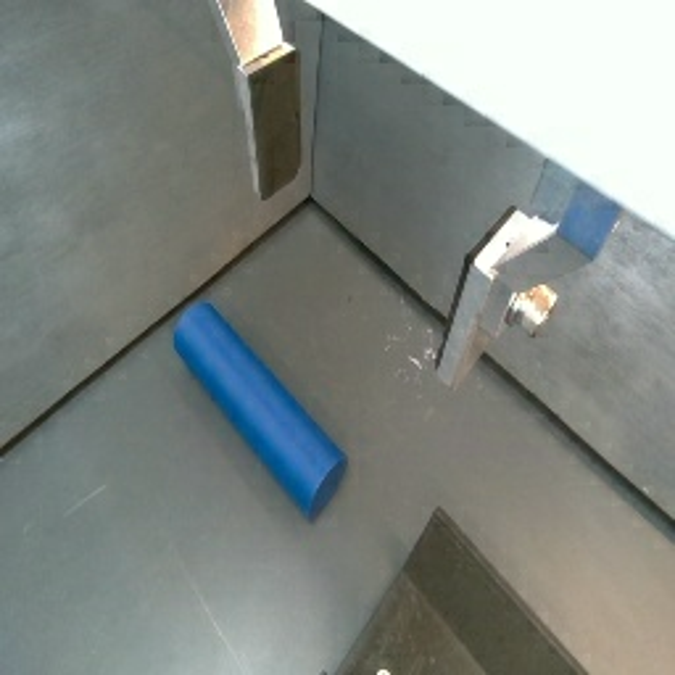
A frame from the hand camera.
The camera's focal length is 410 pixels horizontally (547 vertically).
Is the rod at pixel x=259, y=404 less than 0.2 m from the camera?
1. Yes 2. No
2
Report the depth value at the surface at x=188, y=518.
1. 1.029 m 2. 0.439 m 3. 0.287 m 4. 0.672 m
3
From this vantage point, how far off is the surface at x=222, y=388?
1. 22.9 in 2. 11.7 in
2
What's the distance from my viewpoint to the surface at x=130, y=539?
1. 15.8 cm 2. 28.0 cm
2
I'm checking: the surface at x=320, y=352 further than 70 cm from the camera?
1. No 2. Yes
1
